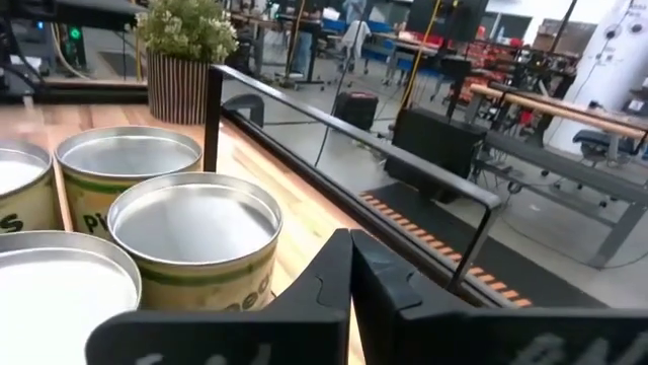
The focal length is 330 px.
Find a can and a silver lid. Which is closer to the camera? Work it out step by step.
Can: pixel (194, 221), depth ≈ 13.3 cm
Silver lid: pixel (138, 152), depth ≈ 17.9 cm
Compare the depths: 13.3 < 17.9
Closer to the camera: can
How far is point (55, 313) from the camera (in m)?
0.085
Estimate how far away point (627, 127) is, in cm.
212.9
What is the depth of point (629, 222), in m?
2.175
